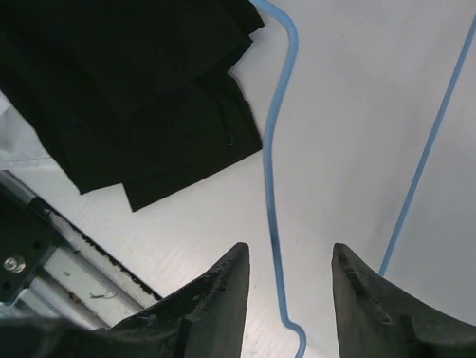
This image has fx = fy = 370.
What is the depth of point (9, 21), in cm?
24.3
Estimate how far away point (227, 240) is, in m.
0.291
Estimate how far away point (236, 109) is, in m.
0.290
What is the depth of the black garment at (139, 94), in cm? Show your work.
Real size ≈ 16.5 cm
Opposite edges: (6, 94), (241, 94)
Size in the image = 241 - 6 = 235 px
Depth = focal length × real size / size in the image = 370 × 16.5 / 235 = 26.0 cm
